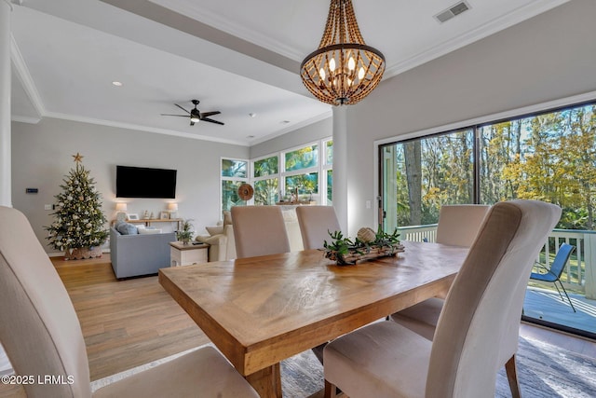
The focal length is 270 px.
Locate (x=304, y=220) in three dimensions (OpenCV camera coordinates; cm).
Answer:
(6, 18, 232)

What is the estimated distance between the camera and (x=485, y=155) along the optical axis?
2.95 m

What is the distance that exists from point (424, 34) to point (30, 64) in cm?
514

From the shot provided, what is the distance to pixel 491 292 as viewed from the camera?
0.71 meters

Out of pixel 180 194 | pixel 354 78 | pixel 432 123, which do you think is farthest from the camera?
pixel 180 194

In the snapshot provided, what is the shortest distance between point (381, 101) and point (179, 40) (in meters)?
2.63

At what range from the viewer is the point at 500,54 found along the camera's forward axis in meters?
2.74

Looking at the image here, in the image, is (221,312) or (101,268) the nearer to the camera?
(221,312)

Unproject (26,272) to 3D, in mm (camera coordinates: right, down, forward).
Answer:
(-609, 165, 614)

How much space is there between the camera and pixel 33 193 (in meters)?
5.69

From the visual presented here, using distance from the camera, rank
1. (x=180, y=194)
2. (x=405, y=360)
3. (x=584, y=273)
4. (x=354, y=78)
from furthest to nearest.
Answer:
(x=180, y=194)
(x=584, y=273)
(x=354, y=78)
(x=405, y=360)

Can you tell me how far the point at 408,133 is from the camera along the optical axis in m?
3.52

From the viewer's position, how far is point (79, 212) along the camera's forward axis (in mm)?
5598

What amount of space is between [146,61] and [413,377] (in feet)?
14.6

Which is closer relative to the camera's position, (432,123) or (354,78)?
(354,78)

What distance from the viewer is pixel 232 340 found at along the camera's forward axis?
2.29 ft

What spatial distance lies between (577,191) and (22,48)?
6.24 m

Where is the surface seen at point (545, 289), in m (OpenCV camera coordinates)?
(2.48, 0.91, 2.74)

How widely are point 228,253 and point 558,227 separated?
359cm

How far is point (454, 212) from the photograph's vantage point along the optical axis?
2406 mm

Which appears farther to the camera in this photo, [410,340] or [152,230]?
[152,230]

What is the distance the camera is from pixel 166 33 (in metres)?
2.60

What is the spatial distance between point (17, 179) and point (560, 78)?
8606 millimetres
